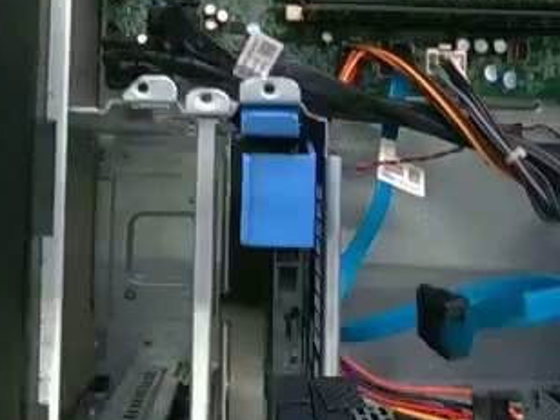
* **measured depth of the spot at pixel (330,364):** 22.2 centimeters
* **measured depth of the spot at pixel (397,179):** 30.1 centimeters
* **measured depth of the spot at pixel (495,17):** 32.1 centimeters
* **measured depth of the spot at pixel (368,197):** 36.5 centimeters
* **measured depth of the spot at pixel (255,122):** 20.0 centimeters
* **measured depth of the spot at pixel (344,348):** 37.1 centimeters
